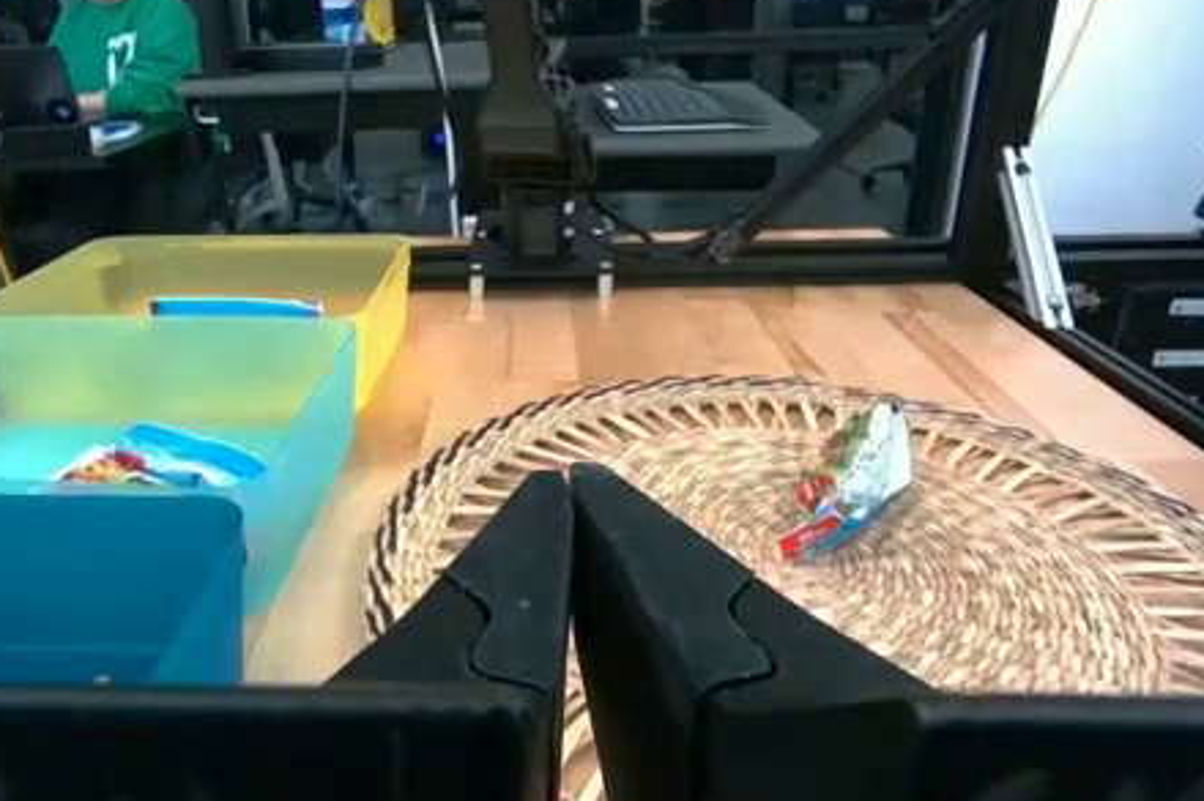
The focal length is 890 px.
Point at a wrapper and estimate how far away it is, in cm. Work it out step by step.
Position in the image: (863, 477)
Opposite edges: (823, 464), (877, 518)
Size in the image = √((877 - 823)² + (518 - 464)²) = 76 px
Physical size ≈ 3.4 cm
Distance from the camera = focal length · physical size / size in the image = 890 · 3.4 / 76 = 39.8 cm
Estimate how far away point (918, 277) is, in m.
0.76
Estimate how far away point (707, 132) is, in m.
1.09
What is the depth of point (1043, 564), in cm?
37.4
